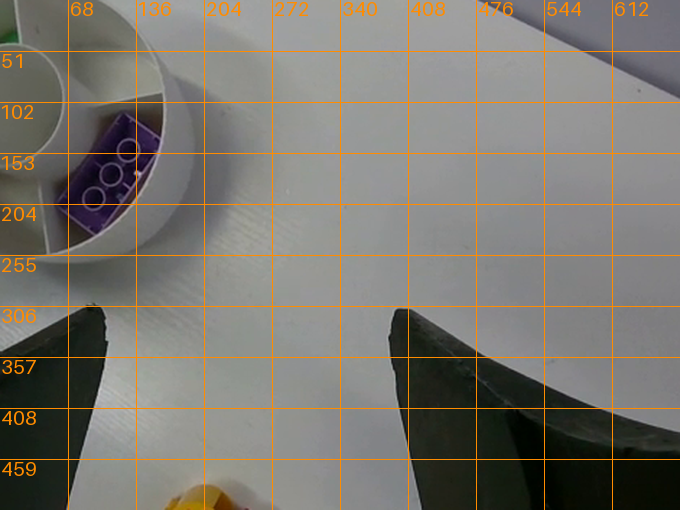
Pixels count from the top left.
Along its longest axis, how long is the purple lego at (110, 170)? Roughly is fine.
7cm
